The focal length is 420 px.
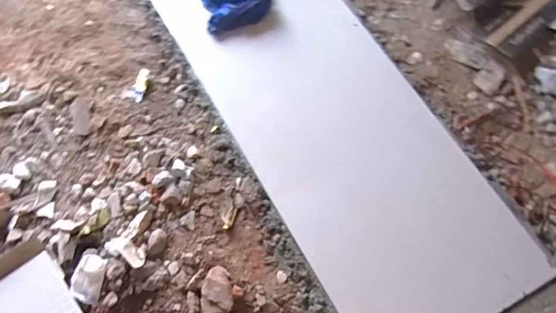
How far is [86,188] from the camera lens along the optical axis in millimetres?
1339

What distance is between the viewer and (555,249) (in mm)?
1263

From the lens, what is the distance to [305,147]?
136.9 cm

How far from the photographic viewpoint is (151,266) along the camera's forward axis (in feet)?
4.053

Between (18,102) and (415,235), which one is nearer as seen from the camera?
(415,235)

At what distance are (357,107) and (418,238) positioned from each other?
1.519 ft

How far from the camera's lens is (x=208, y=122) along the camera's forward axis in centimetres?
140.9

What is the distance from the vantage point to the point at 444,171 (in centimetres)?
128.2

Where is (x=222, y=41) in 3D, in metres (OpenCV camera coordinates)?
(-0.195, -0.397, 1.497)

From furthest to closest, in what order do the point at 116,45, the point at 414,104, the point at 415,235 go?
1. the point at 116,45
2. the point at 414,104
3. the point at 415,235

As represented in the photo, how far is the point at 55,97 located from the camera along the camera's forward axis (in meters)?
1.428

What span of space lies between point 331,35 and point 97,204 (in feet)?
3.180

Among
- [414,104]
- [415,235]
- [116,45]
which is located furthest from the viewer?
[116,45]

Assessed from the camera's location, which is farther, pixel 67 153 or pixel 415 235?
pixel 67 153

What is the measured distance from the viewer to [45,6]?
1599 mm

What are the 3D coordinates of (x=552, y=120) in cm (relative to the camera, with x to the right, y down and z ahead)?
(91.1, -11.8, 143.4)

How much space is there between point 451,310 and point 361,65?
0.823m

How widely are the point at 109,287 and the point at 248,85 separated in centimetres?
76.9

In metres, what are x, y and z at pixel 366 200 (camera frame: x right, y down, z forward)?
(0.271, 0.137, 1.295)

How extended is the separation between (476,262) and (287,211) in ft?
1.814

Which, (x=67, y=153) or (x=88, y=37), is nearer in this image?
(x=67, y=153)

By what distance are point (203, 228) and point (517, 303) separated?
916 mm

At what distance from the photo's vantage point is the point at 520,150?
4.573ft
